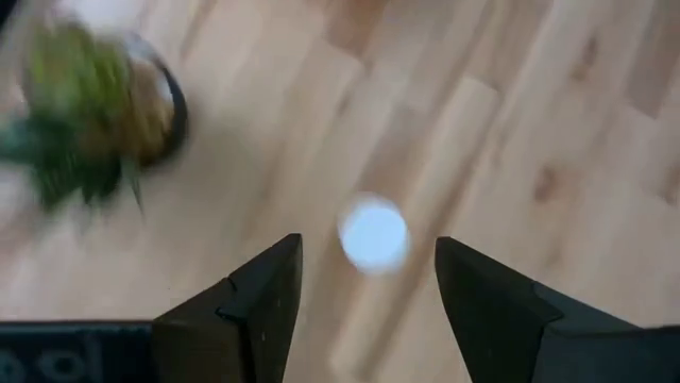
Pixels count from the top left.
- required lateral move for the plant at [88, 136]: Left.
- vertical error from the tool axis to the plant at [88, 136], wrist view: 2.1 cm up.
- sensor-to-plant at [88, 136] distance: 18.8 cm.
